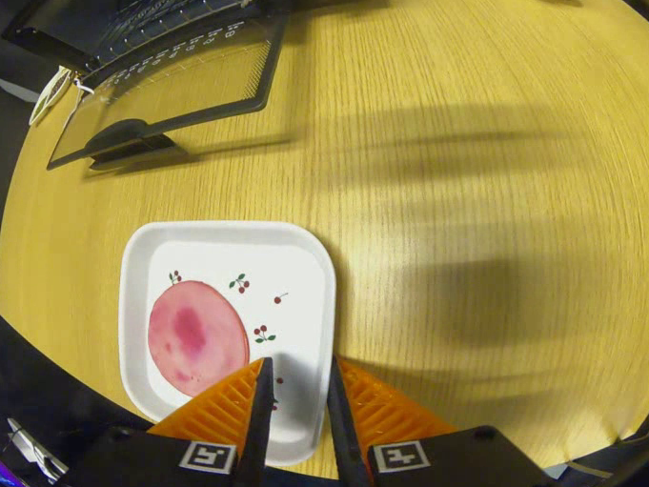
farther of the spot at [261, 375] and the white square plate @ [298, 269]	the white square plate @ [298, 269]
